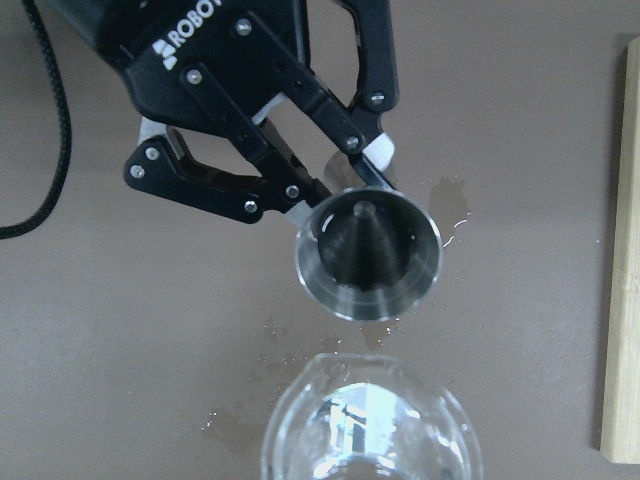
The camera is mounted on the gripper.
Of the two, the surface at (224, 45) and the surface at (323, 79), which is closest to the camera?
Options: the surface at (323, 79) | the surface at (224, 45)
the surface at (224, 45)
Give the depth of the surface at (234, 112) relative to the camera.
Options: 3 inches | 15 inches | 2 inches | 7 inches
7 inches
If you stretched a string from the surface at (224, 45) straight to the surface at (323, 79), how long would it be?
Options: 8 inches | 68 inches | 33 inches | 16 inches
8 inches
The surface at (218, 412) is how far from the camera?
Options: 11 inches | 7 inches | 15 inches
15 inches
